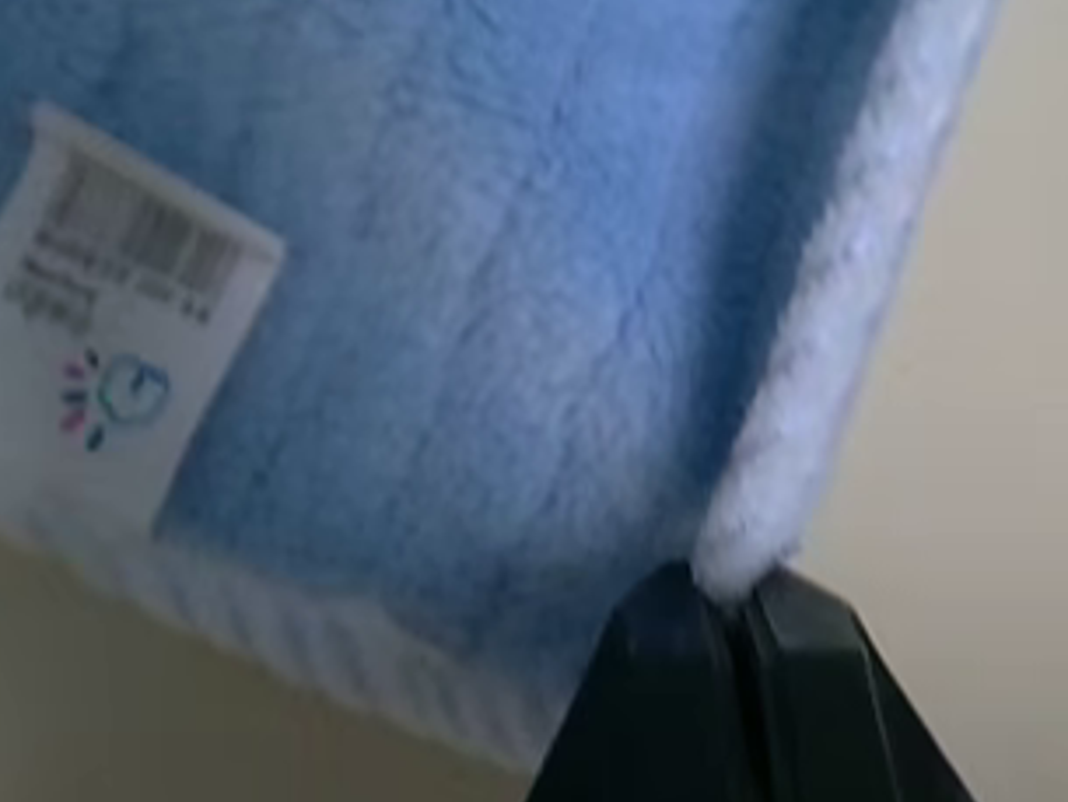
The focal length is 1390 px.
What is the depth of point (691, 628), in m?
0.10
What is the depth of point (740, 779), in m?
0.09
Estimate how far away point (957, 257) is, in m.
0.14
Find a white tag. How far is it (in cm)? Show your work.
Position in the image: (103, 323)
Endpoints: (5, 498), (166, 172)
Apparent span = √((166 − 5)² + (498 − 172)²) = 364 px
Real span ≈ 3.0 cm
Depth = focal length × real span / apparent span = 1390 × 3.0 / 364 = 11.5 cm
